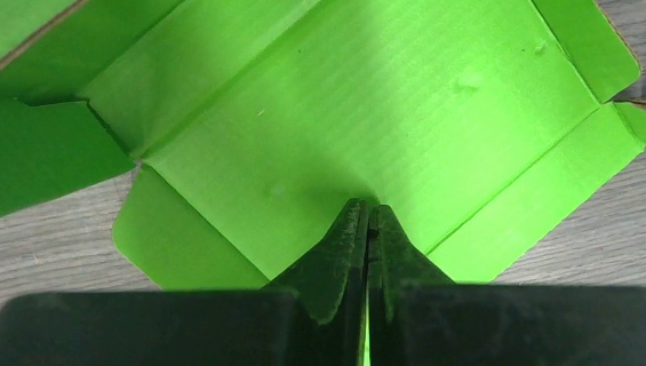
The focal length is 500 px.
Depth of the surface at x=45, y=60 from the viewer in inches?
4.1 inches.
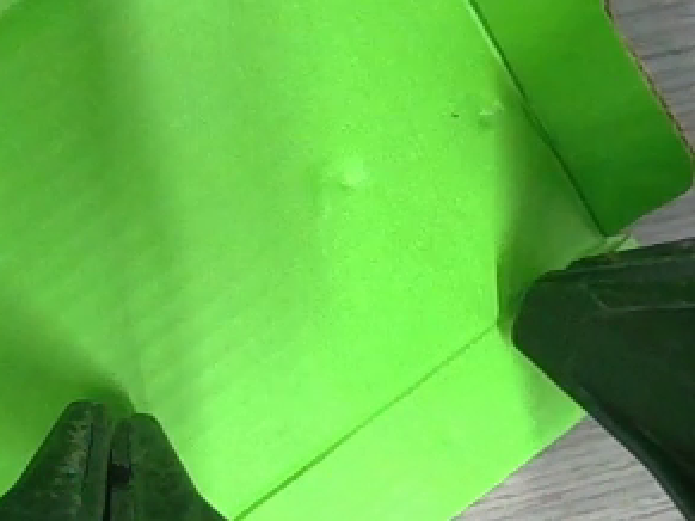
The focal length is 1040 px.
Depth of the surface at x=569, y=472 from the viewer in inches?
7.1 inches.
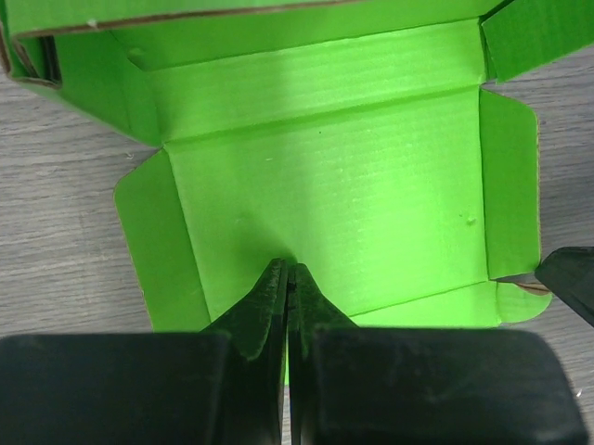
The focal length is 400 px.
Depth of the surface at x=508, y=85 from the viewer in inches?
6.0 inches.
